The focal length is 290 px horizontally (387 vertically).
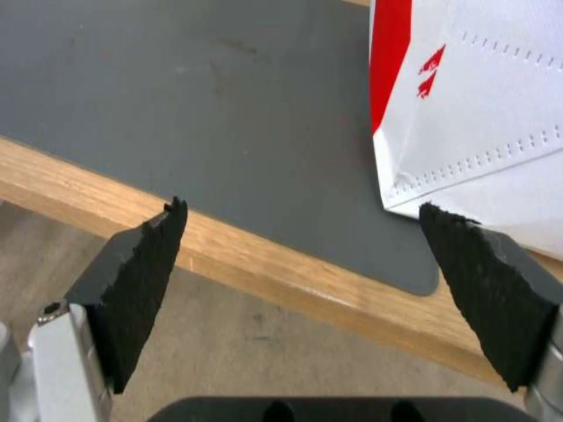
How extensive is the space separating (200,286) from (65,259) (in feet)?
1.56

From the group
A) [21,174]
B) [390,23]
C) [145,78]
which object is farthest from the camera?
[145,78]

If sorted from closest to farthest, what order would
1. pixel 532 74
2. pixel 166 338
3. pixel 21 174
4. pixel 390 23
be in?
1. pixel 532 74
2. pixel 390 23
3. pixel 21 174
4. pixel 166 338

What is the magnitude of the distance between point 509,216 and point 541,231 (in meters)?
0.02

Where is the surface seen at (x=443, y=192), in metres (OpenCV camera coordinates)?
(0.111, -0.010, 0.195)

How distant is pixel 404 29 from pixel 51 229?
50.48 inches

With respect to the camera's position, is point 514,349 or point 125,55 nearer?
point 514,349

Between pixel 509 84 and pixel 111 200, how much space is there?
265 mm

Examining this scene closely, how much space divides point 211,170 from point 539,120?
21.8 centimetres

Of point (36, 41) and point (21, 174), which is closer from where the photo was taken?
point (21, 174)

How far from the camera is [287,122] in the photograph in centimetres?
28.0

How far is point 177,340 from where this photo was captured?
89.4 cm

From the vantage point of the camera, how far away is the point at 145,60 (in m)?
0.33

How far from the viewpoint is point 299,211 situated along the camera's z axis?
22.2 cm

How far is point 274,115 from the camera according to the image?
284 millimetres

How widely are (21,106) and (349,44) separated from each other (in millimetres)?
365

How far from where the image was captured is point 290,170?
0.800 feet

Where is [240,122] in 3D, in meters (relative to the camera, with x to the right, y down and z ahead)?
(-0.040, -0.065, 0.275)

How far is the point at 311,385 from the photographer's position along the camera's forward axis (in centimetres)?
84.9

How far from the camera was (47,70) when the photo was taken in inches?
12.01

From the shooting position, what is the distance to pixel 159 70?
1.040 ft

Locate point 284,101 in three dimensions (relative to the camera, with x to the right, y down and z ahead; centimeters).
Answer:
(0.3, -8.8, 29.9)

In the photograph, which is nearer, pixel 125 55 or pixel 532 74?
pixel 532 74
